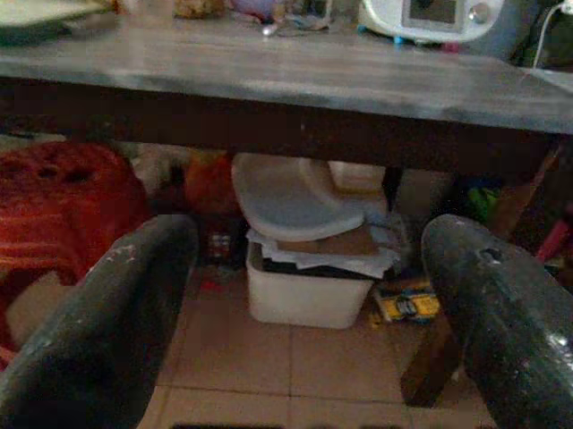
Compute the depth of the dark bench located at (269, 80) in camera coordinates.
0.388 m
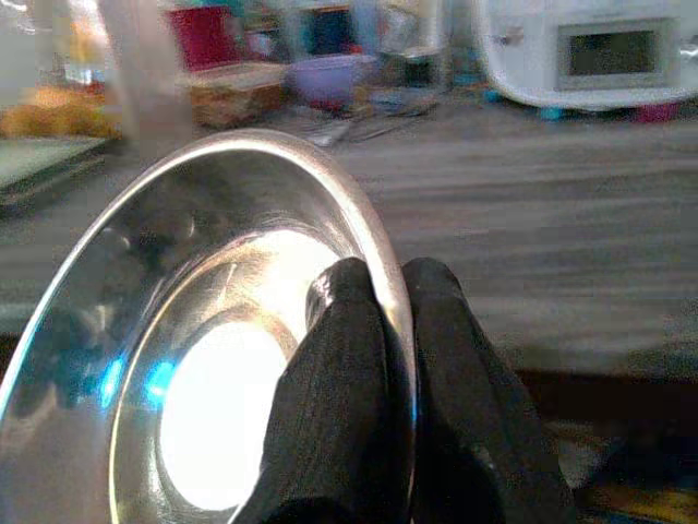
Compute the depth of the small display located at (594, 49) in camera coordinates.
0.486 m
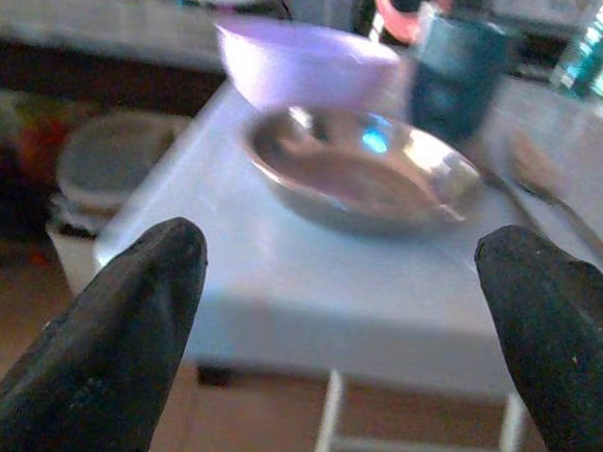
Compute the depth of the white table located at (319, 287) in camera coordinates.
0.175 m
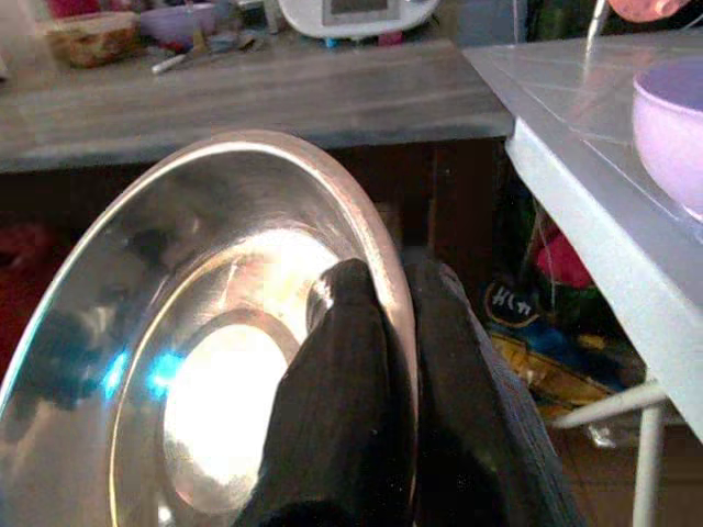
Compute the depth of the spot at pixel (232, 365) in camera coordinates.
0.150 m
